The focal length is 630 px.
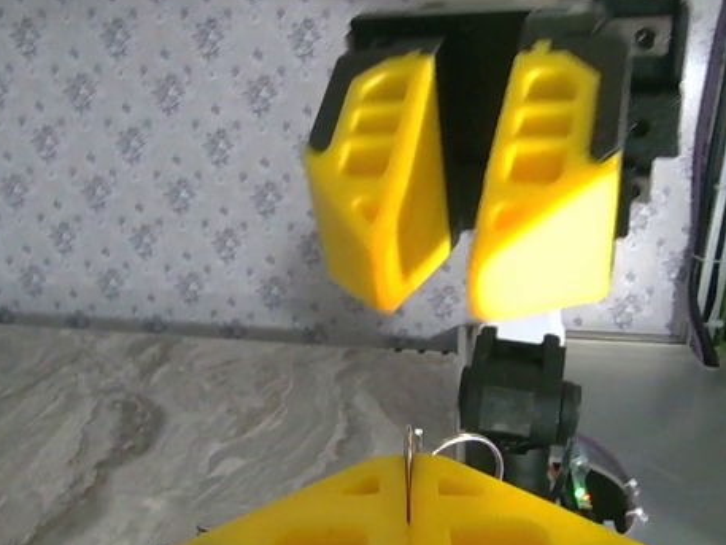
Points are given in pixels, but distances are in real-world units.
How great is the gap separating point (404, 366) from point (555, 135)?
2.000ft

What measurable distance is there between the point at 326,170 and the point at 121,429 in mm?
563

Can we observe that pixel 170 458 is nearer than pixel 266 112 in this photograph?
Yes

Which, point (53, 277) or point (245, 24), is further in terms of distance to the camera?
point (53, 277)

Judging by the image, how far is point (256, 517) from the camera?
0.073m

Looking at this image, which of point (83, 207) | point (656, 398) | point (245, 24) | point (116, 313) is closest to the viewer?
point (656, 398)

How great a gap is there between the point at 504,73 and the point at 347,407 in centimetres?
52.5

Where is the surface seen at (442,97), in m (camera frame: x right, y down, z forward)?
(0.021, -0.046, 0.163)

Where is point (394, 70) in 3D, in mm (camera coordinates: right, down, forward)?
(8, -49, 151)

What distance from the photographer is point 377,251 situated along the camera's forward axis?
121mm

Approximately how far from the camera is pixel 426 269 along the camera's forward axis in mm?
150

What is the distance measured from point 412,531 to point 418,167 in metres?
0.088

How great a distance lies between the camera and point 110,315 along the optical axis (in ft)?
2.971

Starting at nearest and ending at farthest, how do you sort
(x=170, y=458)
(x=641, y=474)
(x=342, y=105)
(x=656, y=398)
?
(x=342, y=105), (x=641, y=474), (x=170, y=458), (x=656, y=398)

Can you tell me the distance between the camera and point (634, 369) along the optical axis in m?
0.710

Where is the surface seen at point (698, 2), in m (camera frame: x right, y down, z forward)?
(0.359, -0.290, 0.639)

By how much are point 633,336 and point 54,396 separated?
680mm

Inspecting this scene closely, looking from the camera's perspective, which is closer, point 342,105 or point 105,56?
point 342,105

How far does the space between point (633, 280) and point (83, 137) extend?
720 millimetres

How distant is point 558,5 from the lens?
0.167 m

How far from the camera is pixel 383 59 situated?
0.513ft

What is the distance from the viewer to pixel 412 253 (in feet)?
0.449

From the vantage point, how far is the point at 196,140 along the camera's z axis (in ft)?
2.589
